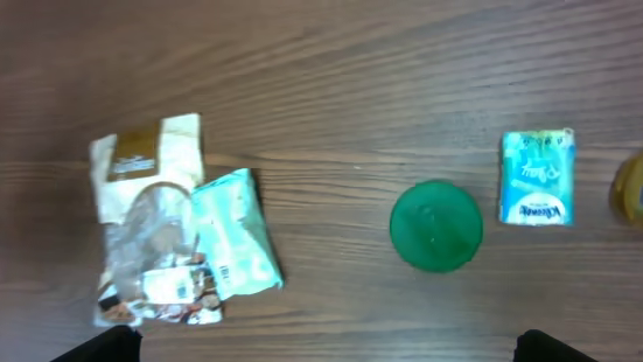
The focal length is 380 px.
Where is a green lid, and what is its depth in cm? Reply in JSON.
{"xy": [435, 217], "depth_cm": 26.2}
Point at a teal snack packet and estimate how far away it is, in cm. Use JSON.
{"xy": [539, 152], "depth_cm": 29.2}
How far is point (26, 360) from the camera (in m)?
0.527
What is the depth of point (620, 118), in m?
0.297
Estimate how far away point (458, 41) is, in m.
0.330
